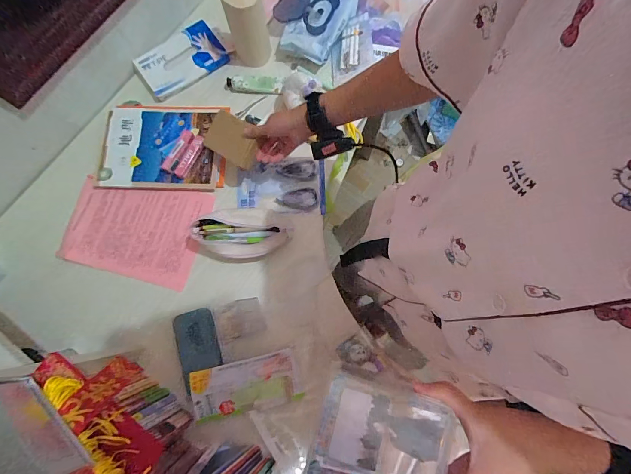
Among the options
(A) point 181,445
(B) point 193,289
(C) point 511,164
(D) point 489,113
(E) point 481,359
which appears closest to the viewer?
(C) point 511,164

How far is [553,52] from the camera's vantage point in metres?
0.176

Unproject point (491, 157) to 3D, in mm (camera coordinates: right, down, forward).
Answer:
(117, -53, 219)

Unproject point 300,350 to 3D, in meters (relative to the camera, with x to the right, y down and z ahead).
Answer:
(-0.028, 0.217, 0.632)

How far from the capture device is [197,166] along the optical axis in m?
0.693

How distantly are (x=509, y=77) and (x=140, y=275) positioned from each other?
692 millimetres

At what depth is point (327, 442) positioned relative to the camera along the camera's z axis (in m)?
0.266

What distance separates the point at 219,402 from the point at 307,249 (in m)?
0.323

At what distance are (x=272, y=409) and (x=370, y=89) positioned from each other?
0.569 m

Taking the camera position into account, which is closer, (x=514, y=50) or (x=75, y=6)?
(x=514, y=50)

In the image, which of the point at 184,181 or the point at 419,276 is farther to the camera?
the point at 184,181

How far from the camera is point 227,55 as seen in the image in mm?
735

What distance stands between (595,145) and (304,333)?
55.2 centimetres

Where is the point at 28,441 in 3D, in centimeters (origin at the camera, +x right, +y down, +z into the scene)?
(-38.4, 27.4, 44.1)

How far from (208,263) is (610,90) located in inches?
25.51

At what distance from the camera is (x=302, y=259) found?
2.198ft

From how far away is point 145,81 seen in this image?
750 mm

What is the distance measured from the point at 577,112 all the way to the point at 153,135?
750 millimetres

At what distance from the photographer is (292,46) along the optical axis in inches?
28.51

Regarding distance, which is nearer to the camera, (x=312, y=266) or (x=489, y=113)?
(x=489, y=113)

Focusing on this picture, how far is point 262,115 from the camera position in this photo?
2.435 feet

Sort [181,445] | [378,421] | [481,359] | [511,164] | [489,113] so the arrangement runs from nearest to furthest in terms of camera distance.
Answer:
[511,164] < [489,113] < [378,421] < [481,359] < [181,445]

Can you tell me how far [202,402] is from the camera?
1.931 feet
